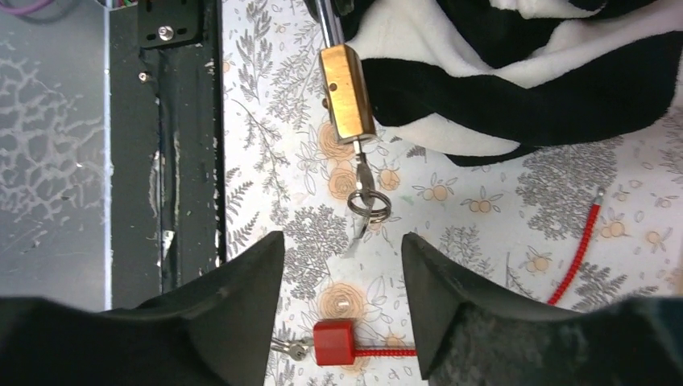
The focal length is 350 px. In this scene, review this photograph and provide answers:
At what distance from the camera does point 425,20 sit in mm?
224

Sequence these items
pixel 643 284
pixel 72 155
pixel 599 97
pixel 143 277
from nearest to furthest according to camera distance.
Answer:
1. pixel 599 97
2. pixel 643 284
3. pixel 143 277
4. pixel 72 155

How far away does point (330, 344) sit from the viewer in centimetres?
28.2

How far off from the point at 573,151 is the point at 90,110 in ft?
1.512

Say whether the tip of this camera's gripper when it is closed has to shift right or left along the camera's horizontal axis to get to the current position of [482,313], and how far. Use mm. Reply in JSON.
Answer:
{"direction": "right", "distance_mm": 28}

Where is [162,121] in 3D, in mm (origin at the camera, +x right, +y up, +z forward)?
(-183, 76, 346)

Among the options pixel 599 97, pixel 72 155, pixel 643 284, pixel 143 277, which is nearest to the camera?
pixel 599 97

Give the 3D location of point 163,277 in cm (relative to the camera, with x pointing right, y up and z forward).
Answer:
(-17.6, -7.8, 33.5)

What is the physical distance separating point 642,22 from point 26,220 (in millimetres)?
556

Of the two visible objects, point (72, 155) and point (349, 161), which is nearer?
point (349, 161)

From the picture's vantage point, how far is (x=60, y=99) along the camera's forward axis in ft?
1.228

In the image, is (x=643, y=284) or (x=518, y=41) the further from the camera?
(x=643, y=284)

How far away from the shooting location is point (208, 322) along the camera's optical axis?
2.87 inches

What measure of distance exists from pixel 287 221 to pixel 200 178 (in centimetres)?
9.8

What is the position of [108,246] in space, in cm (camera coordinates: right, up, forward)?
(-23.9, -5.0, 34.9)

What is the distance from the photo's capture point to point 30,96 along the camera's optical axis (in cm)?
38.3

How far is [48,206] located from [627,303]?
1.573 feet

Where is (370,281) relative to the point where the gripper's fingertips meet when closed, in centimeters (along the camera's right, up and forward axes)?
(2.2, -5.4, 14.7)

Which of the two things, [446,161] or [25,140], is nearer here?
[446,161]

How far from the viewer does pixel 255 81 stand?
0.329 metres

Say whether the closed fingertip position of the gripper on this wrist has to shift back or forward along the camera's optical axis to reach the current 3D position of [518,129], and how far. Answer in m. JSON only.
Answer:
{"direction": "forward", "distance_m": 0.067}

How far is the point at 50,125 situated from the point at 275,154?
0.265m

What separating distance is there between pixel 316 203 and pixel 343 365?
0.462ft

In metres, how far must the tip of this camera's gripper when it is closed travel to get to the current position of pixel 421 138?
0.141

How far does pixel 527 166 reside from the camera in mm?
275

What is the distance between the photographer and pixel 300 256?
0.310 metres

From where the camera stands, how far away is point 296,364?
0.305 m
